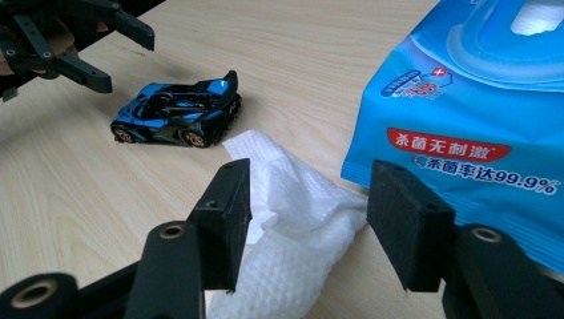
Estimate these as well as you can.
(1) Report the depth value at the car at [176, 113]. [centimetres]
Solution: ~25.2cm
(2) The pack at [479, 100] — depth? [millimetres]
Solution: ~130mm
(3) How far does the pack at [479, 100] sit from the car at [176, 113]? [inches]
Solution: ~8.6in
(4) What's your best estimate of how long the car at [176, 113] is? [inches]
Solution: ~5.0in
